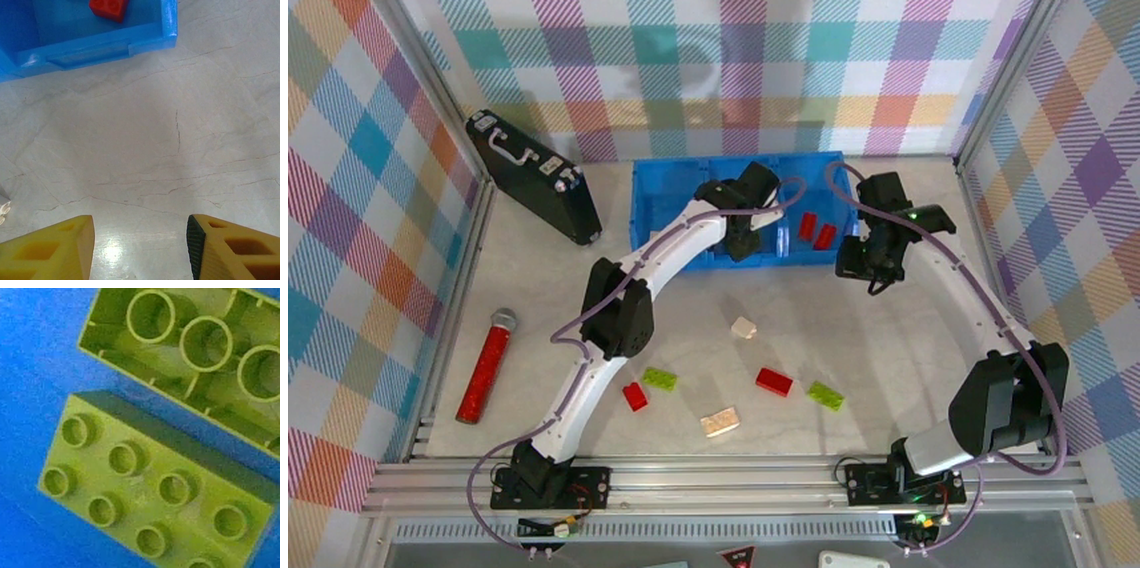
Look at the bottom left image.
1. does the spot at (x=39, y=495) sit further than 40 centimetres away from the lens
no
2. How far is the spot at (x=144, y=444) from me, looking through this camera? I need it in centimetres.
14.2 centimetres
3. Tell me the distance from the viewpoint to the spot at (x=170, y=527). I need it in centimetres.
14.1 centimetres
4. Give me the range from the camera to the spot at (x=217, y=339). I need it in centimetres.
13.6 centimetres
